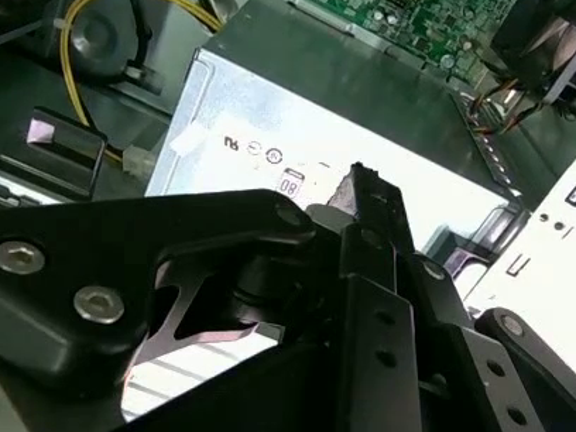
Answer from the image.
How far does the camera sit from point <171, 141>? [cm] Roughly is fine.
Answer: Maybe 22cm.
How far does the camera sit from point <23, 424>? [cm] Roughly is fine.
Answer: Maybe 7cm.
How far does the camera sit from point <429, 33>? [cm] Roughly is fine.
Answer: Maybe 33cm.
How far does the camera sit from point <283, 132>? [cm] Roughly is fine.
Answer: Maybe 22cm.
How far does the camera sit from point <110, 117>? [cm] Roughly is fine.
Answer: Maybe 34cm.
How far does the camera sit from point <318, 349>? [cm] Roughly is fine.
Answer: Maybe 9cm.
